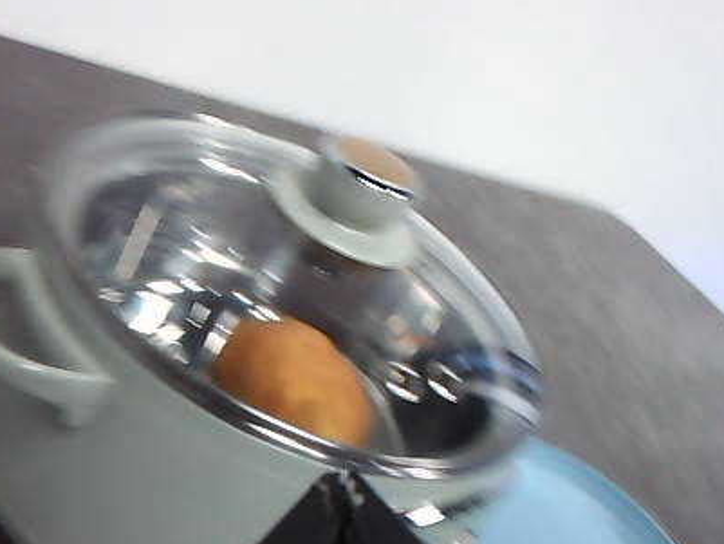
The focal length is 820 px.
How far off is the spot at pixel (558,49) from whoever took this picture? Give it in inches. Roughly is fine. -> Roughly 40 inches from the viewpoint.
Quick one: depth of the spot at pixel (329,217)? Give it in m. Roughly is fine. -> That's 0.34 meters.
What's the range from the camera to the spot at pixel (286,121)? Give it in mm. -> Roughly 906 millimeters.
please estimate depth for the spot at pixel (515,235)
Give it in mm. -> Roughly 953 millimeters.
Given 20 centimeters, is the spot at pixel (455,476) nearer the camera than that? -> Nope.
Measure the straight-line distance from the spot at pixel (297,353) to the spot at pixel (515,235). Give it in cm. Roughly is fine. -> 63 centimeters
